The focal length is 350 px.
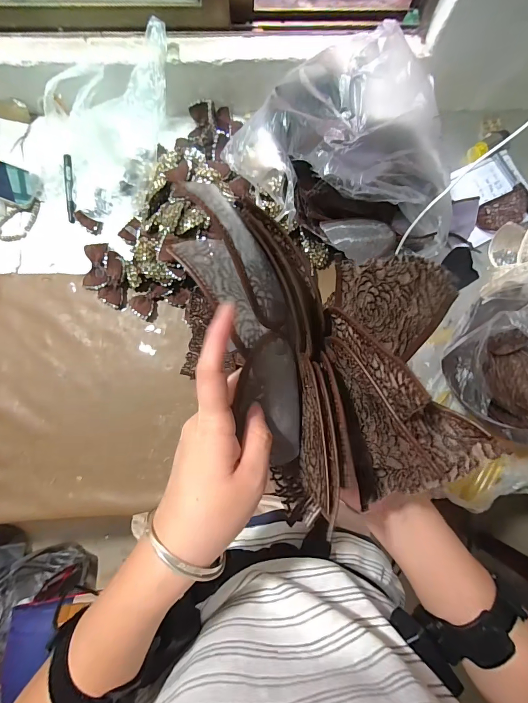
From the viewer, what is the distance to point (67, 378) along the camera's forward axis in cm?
65.2

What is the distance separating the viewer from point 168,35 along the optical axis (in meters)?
0.615

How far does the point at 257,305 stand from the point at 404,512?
22.0 centimetres

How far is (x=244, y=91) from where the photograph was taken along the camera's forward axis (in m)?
0.682

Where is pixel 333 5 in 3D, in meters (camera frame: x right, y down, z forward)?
(0.135, -0.667, 0.670)

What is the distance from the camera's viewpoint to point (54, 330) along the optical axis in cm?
65.8

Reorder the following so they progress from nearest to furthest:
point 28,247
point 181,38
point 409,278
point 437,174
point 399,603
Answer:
point 409,278
point 399,603
point 437,174
point 181,38
point 28,247

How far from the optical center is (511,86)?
68.9cm

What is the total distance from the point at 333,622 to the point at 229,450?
17.7cm

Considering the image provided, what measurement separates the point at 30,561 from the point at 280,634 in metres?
1.290

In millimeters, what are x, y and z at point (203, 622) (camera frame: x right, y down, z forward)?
(-51, 228, 292)

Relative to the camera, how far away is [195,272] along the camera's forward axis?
24.8 cm

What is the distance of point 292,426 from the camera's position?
278 millimetres

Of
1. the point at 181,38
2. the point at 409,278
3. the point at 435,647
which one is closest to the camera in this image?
the point at 409,278

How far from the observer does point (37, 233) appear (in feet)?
2.244

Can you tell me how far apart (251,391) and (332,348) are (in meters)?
0.074

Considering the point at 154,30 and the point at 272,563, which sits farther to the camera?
the point at 154,30

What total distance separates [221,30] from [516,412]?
2.743 ft

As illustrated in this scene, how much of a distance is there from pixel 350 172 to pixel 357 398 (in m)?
0.351

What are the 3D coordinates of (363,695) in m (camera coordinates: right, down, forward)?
(0.062, 0.217, 0.219)

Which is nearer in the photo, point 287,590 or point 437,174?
point 287,590

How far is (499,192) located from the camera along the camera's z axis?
0.723 m
